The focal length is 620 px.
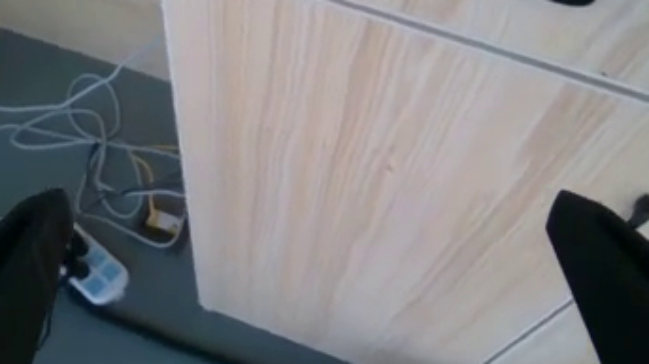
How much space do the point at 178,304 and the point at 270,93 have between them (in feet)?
2.04

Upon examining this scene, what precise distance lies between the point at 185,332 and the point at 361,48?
2.317 feet

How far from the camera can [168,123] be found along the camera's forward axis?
1217mm

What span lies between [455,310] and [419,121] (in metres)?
0.32

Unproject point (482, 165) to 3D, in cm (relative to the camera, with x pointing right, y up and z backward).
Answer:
(12.7, 1.2, -52.7)

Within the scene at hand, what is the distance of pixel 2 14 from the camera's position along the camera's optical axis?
4.093 feet

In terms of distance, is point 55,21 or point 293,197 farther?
point 55,21

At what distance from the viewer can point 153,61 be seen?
4.039 feet

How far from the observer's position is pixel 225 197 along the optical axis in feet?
2.28

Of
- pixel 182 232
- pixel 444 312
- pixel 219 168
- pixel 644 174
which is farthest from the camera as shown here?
pixel 182 232

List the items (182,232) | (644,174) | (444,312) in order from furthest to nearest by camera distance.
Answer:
(182,232), (444,312), (644,174)

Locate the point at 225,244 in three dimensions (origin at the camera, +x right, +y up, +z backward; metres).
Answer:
(-0.125, -0.080, -0.787)

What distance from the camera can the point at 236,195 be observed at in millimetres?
683

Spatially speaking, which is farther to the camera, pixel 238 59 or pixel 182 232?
pixel 182 232

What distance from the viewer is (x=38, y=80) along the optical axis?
1.23 metres

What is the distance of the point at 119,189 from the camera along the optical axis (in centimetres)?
113.0

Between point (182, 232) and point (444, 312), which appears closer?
point (444, 312)

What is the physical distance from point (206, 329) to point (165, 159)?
33.8 cm

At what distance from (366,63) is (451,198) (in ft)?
0.55

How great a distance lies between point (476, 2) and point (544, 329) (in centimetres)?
44.0

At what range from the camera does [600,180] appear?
50.1cm

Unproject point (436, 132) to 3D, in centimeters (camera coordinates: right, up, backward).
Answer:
(8.8, 3.7, -51.3)

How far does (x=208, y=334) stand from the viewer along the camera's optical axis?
102.9cm
